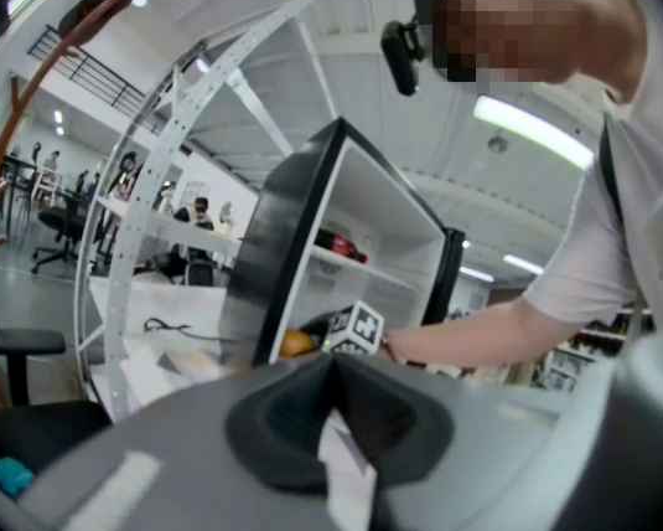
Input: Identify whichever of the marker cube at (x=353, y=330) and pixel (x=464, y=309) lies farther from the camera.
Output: Looking at the marker cube at (x=353, y=330) and pixel (x=464, y=309), the one further back is pixel (x=464, y=309).
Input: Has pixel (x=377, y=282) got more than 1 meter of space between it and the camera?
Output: no
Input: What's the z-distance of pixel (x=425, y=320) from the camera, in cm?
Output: In camera coordinates, pixel (x=425, y=320) has a depth of 44.2 centimeters.
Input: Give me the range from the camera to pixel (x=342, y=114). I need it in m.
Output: The range from the camera to pixel (x=342, y=114) is 1.860 meters.
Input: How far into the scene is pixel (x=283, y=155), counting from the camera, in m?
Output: Relative to the camera, pixel (x=283, y=155) sits at a depth of 0.650 meters.
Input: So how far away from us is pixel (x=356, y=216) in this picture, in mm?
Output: The distance from the camera to pixel (x=356, y=216) is 507 millimeters.
